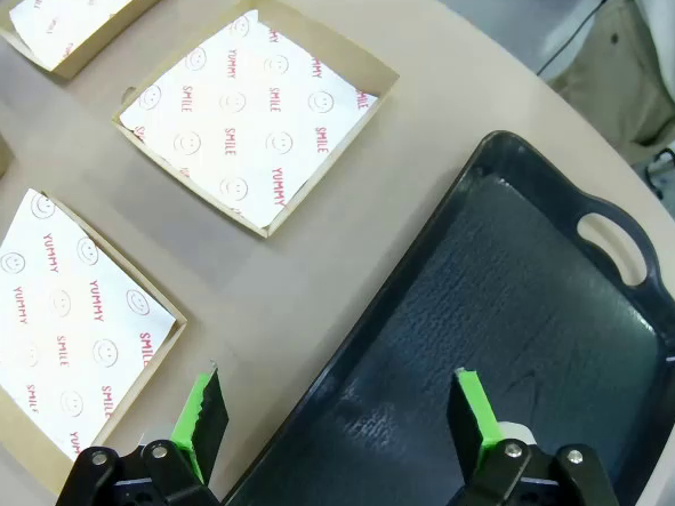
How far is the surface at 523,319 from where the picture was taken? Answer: 265 millimetres
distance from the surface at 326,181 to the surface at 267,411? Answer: 148 millimetres
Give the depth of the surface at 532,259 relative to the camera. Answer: 276 millimetres
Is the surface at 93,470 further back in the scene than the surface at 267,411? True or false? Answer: False
